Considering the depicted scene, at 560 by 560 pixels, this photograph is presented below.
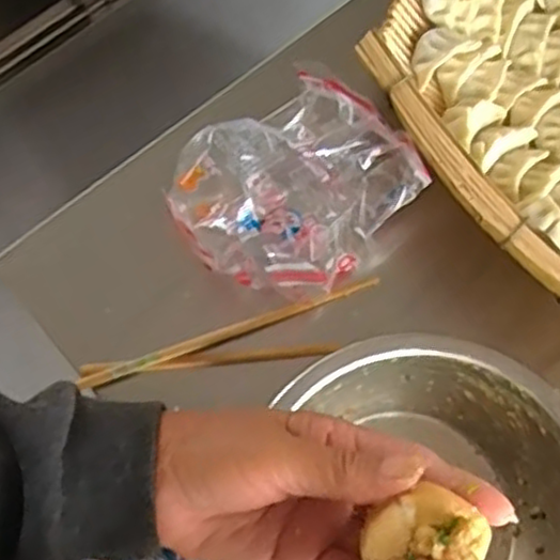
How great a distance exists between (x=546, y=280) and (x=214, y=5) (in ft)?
3.770

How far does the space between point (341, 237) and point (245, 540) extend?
0.253 m

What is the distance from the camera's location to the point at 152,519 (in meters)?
0.341

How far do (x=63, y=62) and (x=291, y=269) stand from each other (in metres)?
0.991

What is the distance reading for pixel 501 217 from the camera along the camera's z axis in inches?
19.42

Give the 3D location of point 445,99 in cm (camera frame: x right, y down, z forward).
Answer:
(12.6, -13.7, 57.5)

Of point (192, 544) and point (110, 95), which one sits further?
point (110, 95)

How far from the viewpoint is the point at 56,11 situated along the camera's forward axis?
1.298m

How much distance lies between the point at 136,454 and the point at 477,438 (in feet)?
0.947

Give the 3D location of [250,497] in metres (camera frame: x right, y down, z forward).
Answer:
(-0.012, 0.093, 0.320)

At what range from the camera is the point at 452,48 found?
0.552 metres

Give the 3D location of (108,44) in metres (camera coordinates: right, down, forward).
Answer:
(-0.309, -0.424, 1.375)

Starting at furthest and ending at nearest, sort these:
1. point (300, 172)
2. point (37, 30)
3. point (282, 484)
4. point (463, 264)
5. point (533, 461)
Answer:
1. point (37, 30)
2. point (463, 264)
3. point (300, 172)
4. point (533, 461)
5. point (282, 484)

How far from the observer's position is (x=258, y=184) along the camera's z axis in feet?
1.842

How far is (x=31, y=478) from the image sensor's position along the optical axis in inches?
12.46

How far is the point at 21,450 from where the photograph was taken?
0.317m

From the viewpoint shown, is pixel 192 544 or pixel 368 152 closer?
pixel 192 544

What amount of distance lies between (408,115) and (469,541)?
314 millimetres

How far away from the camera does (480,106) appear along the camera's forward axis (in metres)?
0.555

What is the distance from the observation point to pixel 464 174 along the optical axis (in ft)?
1.653

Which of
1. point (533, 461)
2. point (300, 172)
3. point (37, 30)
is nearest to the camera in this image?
point (533, 461)

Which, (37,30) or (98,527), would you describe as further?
(37,30)

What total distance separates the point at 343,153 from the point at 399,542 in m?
0.312
